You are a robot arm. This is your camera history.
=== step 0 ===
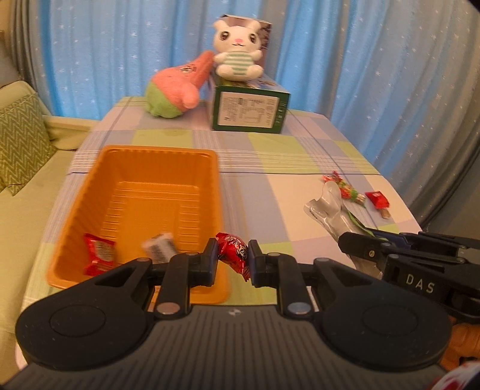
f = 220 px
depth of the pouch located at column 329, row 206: 197 millimeters
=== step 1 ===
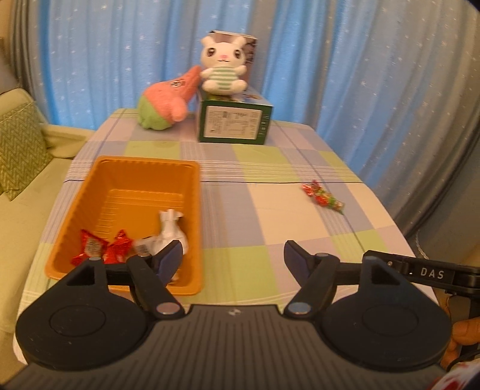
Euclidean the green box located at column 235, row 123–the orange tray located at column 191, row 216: 364 millimeters
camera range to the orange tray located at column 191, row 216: 333 millimeters
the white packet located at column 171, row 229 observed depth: 343 millimeters
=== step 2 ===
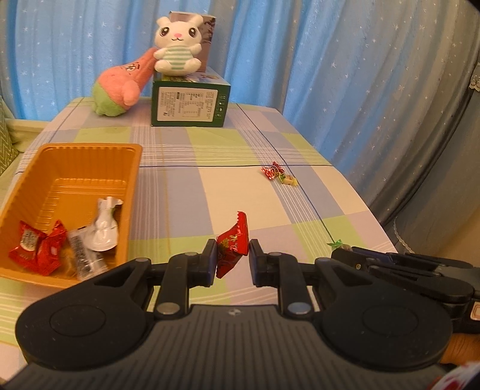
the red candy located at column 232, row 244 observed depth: 139 millimeters
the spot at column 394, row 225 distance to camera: 1136 millimeters
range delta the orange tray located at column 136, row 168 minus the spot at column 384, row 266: 186 millimeters
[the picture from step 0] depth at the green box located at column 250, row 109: 561 millimeters
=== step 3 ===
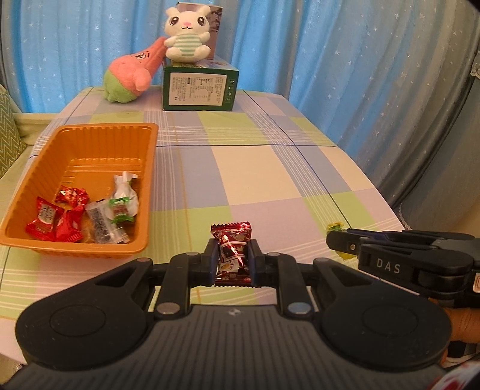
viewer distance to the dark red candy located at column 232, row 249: 147 millimeters
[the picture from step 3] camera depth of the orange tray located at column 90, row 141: 360 millimeters
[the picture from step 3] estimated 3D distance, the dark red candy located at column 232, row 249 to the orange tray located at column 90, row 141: 373 millimeters
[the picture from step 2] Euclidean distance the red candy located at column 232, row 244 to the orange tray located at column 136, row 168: 248 millimeters
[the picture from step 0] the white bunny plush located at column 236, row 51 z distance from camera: 488 millimeters
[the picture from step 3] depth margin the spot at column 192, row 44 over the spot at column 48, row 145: 204 millimeters
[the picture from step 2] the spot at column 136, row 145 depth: 368 millimeters
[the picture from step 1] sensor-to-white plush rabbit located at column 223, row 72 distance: 544 millimeters
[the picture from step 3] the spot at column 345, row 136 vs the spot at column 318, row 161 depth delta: 568 millimeters
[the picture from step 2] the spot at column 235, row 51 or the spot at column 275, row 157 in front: the spot at column 275, row 157
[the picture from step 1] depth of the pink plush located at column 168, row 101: 586 millimeters
